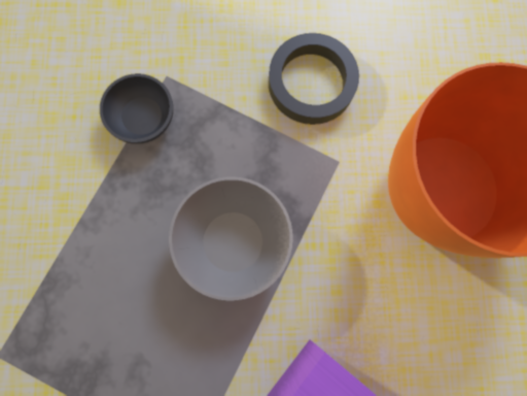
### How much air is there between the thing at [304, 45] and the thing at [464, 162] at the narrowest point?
2.9 in

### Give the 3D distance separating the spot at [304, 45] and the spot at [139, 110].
8.2 in

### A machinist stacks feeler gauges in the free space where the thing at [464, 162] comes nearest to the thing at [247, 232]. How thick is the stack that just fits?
4.2 in

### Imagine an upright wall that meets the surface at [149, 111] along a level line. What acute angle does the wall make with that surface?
90°

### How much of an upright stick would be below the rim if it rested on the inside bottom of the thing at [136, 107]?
1.0 in

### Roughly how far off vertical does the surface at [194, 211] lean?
29°

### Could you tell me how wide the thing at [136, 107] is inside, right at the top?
2.9 in

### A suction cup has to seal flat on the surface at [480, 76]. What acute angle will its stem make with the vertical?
88°

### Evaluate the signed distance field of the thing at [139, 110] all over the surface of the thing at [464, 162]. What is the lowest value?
9.5 in

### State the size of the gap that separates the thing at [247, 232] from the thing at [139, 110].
3.3 in

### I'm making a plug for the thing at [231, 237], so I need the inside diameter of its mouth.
4.6 in

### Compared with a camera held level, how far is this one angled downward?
79°

